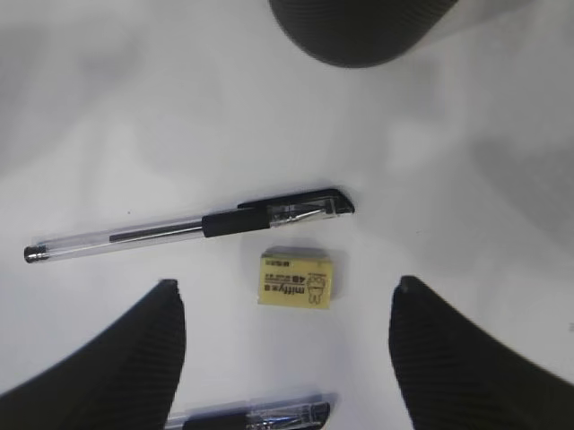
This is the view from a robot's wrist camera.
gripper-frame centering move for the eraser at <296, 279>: right by 0.006 meters; down by 0.039 meters
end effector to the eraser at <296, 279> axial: 0.062 meters
